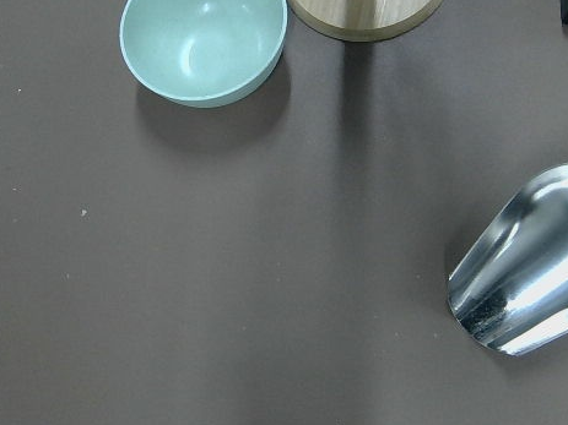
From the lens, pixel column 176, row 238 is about 46.0 centimetres away.
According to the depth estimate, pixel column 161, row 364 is 43.9 centimetres from the camera.
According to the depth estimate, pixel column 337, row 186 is 45.1 centimetres from the camera.
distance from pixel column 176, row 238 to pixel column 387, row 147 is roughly 18.5 centimetres
